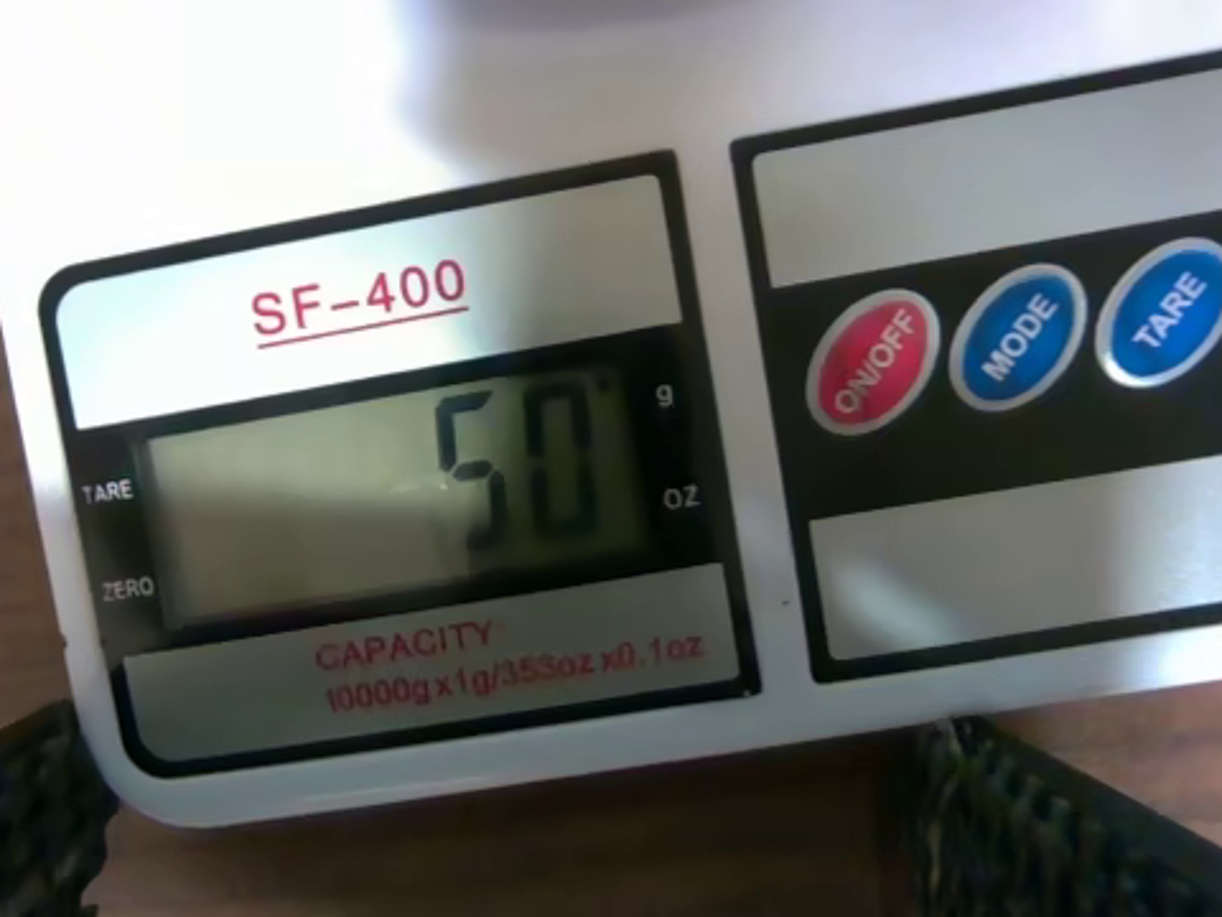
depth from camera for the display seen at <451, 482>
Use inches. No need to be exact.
Somewhere near 3 inches.
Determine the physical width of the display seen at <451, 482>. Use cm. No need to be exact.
I'd put it at 2 centimetres.
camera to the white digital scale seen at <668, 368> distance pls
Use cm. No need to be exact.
Roughly 9 centimetres from the viewpoint.
